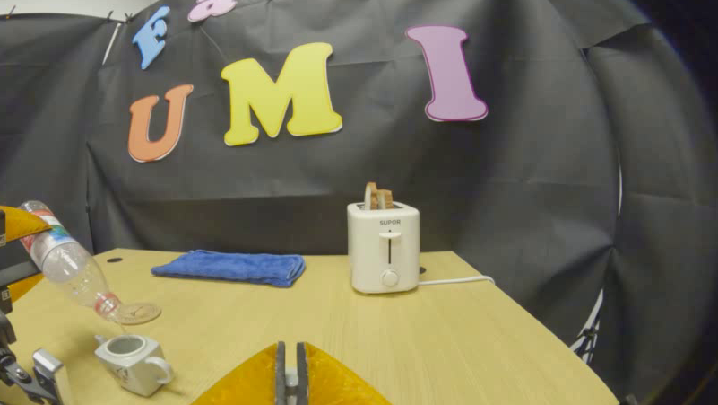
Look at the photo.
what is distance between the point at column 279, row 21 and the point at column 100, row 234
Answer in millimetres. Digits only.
1158
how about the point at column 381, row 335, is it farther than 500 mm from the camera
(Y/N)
N
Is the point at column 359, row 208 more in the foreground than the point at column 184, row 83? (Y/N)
Y
